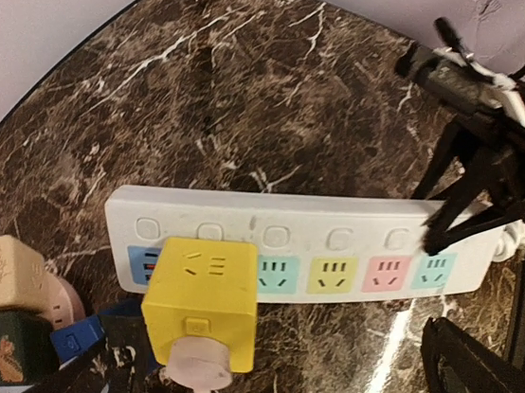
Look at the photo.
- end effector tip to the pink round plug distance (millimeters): 58
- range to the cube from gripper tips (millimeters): 63
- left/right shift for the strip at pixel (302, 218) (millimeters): right 8
